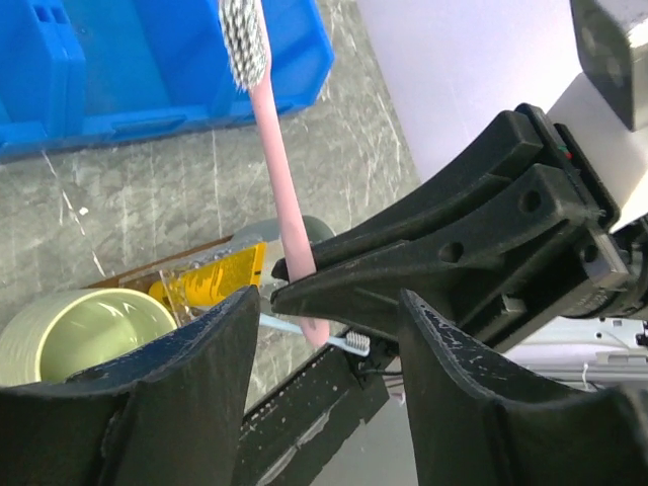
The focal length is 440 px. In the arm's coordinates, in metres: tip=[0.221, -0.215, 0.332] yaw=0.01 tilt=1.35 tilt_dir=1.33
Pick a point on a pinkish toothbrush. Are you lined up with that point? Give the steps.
Pinkish toothbrush: at (301, 263)
Where the gripper would land if lowered vertically: (60, 354)
Gap right in the image ≈ 0.008 m
Gap up in the image ≈ 0.020 m
Image right, in the arm's axes = (cos(yaw), sin(yaw)) = (cos(0.01), sin(0.01)) = (1.000, 0.010)
Image up, in the arm's axes = (-sin(yaw), cos(yaw)) = (-0.010, 1.000)
Move = gap right · image right + gap up · image up = 0.008 · (1.000, 0.010) + 0.020 · (-0.010, 1.000) = (0.008, 0.020) m
Goal = tip + move = (0.221, -0.215) + (0.008, 0.020) = (0.229, -0.195) m
Distance to move = √(0.008² + 0.020²) = 0.022 m
Lined up (within 0.02 m)? 0.022 ≥ 0.02, so no
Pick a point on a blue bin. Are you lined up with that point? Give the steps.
Blue bin: at (51, 75)
Where the gripper would land if lowered vertically: (60, 354)
Gap right in the image ≈ -0.066 m
Gap up in the image ≈ 0.177 m
Image right, in the arm's axes = (cos(yaw), sin(yaw)) = (cos(0.01), sin(0.01)) = (1.000, 0.010)
Image up, in the arm's axes = (-sin(yaw), cos(yaw)) = (-0.010, 1.000)
Move = gap right · image right + gap up · image up = -0.066 · (1.000, 0.010) + 0.177 · (-0.010, 1.000) = (-0.068, 0.176) m
Goal = tip + move = (0.221, -0.215) + (-0.068, 0.176) = (0.153, -0.039) m
Distance to move = √((-0.068)² + 0.176²) = 0.189 m
Lined up (within 0.02 m)? 0.189 ≥ 0.02, so no
